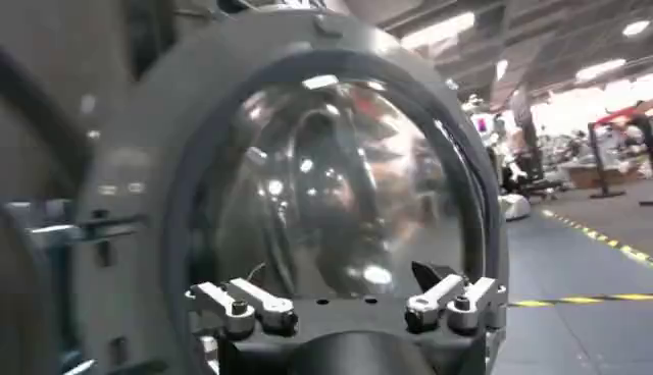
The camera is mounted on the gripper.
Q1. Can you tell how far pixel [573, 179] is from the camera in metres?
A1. 4.33

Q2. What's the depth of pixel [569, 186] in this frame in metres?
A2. 4.35

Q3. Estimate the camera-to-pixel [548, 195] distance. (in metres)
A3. 4.42

